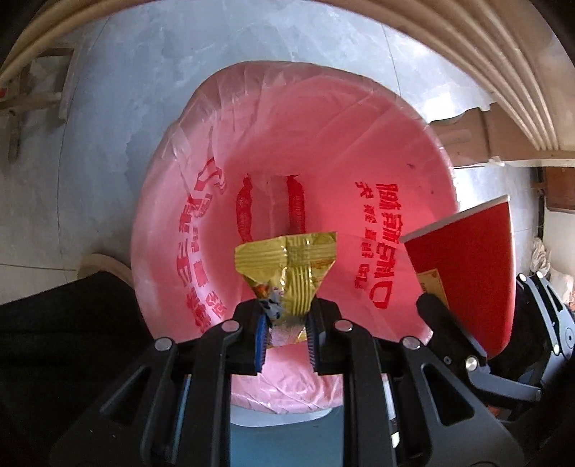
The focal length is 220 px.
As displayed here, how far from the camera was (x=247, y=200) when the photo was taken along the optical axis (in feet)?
1.058

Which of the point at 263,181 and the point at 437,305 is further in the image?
the point at 263,181

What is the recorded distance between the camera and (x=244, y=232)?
0.324 m

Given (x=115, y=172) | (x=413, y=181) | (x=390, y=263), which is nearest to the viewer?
(x=413, y=181)

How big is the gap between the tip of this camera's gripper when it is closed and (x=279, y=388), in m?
0.091

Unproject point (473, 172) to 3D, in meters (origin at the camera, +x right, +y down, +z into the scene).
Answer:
(0.658, -0.207, 0.555)

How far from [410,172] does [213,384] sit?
217 mm

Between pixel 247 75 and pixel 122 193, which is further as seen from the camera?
pixel 122 193

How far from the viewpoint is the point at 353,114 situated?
5.29 inches

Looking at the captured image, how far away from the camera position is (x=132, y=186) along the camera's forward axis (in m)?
0.301

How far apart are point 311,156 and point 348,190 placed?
0.285 feet

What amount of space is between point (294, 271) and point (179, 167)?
0.239 ft

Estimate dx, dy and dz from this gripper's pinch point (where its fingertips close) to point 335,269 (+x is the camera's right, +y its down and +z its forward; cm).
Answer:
(7.3, 2.4, 20.1)

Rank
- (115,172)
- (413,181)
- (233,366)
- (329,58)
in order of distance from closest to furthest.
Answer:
(233,366)
(413,181)
(115,172)
(329,58)

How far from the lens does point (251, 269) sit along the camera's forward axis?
7.9 centimetres

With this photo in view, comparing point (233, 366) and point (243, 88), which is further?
point (243, 88)

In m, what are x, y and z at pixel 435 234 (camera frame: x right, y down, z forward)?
(0.075, 0.002, 0.094)

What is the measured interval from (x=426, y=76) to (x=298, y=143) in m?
0.693

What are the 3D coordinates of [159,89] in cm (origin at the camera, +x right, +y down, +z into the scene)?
(-23.2, -25.8, 28.9)

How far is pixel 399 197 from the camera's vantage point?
220 millimetres

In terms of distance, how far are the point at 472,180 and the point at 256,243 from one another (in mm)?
824

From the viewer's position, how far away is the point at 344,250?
1.070 ft

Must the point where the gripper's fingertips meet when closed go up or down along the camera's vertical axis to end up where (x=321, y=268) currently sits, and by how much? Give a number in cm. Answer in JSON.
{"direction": "up", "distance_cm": 2.0}

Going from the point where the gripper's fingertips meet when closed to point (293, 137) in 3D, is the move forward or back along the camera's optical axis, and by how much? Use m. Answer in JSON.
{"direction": "forward", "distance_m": 0.037}

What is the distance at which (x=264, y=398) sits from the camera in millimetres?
124

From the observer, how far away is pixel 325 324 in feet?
0.266
